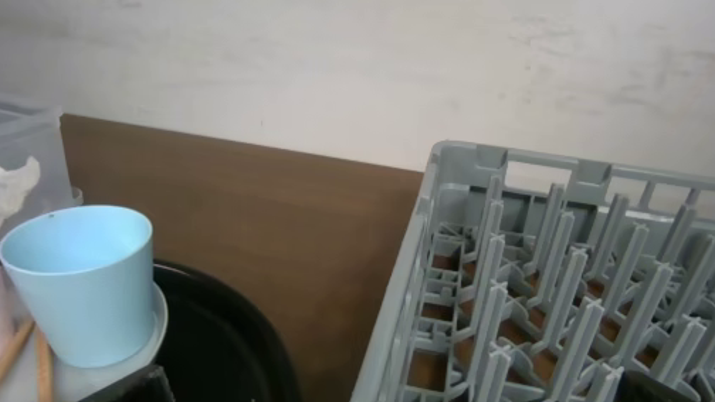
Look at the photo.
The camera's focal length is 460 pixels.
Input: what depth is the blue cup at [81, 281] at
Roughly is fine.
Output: 24cm
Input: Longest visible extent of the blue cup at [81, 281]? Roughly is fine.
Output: 10cm
